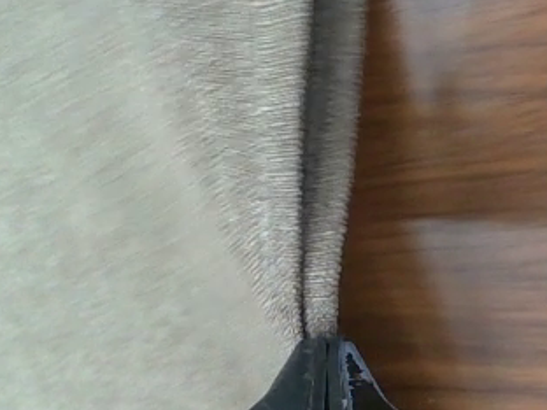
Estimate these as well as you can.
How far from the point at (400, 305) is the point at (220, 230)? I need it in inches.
Roughly 2.2 inches

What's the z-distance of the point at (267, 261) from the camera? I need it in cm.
Roughly 19.7 centimetres

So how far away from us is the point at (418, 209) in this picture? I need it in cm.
Roughly 17.3 centimetres

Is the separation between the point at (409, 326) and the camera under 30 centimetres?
Yep

